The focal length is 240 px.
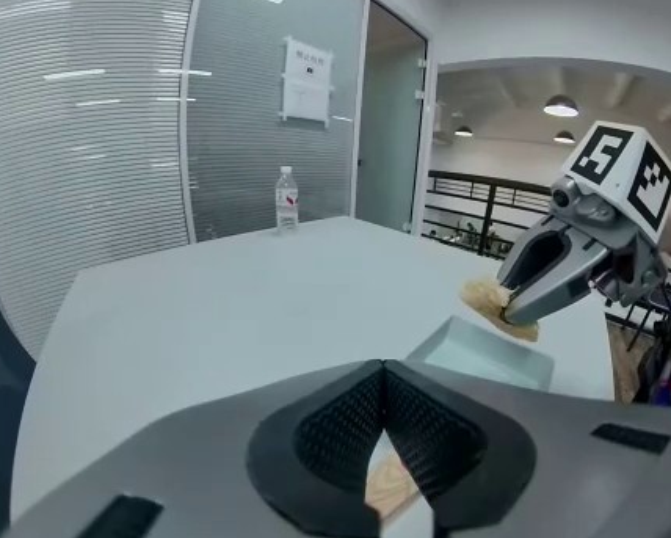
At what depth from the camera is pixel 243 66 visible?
81.9 centimetres

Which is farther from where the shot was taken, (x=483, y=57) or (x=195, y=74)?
(x=483, y=57)

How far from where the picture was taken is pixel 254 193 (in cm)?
110.9

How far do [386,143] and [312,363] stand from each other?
1.942 m

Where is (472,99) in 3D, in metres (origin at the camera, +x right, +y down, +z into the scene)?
(1.542, -1.991, 2.039)

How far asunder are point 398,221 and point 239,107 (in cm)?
154.5

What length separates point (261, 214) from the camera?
1170mm

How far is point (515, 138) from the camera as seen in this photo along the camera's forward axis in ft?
6.651

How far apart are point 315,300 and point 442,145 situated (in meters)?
3.212

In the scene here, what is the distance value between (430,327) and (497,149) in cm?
304.7

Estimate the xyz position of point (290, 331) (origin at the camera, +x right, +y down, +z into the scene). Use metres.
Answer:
(-0.065, 0.090, 0.341)

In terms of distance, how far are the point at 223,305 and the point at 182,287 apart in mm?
121

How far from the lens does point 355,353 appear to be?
11.81 inches

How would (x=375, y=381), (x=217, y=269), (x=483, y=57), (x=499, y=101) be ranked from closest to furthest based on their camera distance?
(x=375, y=381)
(x=217, y=269)
(x=483, y=57)
(x=499, y=101)

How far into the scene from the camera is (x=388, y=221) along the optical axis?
6.722 ft

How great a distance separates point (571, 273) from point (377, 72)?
2.152 metres

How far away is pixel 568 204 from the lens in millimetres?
139

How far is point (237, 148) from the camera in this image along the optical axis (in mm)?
976

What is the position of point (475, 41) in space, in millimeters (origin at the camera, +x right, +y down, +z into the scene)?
(1041, -1821, 1162)

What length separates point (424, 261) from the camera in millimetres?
534

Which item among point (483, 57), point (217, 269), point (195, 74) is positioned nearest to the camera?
point (217, 269)

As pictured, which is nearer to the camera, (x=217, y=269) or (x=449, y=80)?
(x=217, y=269)

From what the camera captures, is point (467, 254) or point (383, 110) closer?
point (467, 254)
